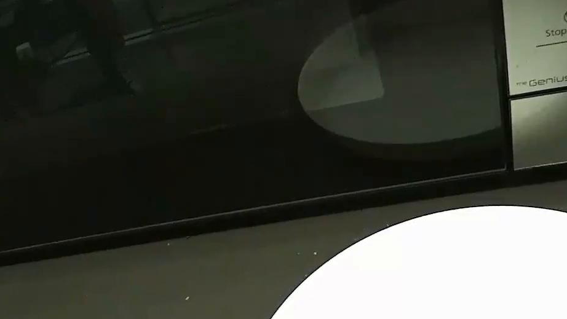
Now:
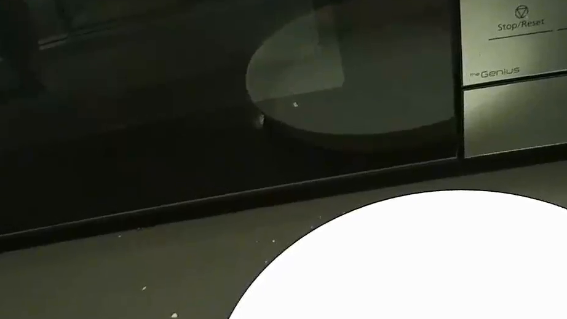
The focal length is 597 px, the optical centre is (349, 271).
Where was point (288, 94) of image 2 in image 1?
[336, 104]
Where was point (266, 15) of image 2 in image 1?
[302, 27]
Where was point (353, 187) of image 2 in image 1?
[403, 198]
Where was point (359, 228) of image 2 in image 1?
[403, 242]
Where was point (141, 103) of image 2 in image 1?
[183, 116]
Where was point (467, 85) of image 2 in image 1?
[515, 94]
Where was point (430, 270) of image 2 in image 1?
[470, 289]
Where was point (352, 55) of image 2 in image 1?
[391, 64]
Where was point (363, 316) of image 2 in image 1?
out of view
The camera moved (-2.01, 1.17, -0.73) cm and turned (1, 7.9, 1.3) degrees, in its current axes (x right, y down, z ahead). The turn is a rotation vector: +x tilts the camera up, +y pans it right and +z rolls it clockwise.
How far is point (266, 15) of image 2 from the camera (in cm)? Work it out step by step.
Same point in image 1: (302, 27)
Lens distortion: small
Corrected for the turn = (302, 27) rotated by (-1, -7.9, -1.3) degrees = (213, 36)
Parallax in x = 213 - 266 = -53 px
Pixels from centre = 213 - 349 = -136 px
Depth = (focal length · move right - pixels from centre · move ahead) / parallax = (597 · (-2.01) - (-136) · (-0.73)) / (-53) = (-1199.97 - 99.28) / (-53) = -1299.25 / (-53) = 24.5 cm
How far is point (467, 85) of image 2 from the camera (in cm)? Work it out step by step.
Same point in image 1: (515, 94)
Lens distortion: small
Corrected for the turn = (515, 94) rotated by (-1, -7.9, -1.3) degrees = (425, 107)
Parallax in x = 425 - 467 = -42 px
Pixels from centre = 425 - 349 = 76 px
Depth = (focal length · move right - pixels from centre · move ahead) / parallax = (597 · (-2.01) - 76 · (-0.73)) / (-42) = (-1199.97 - (-55.48)) / (-42) = -1144.49 / (-42) = 27.2 cm
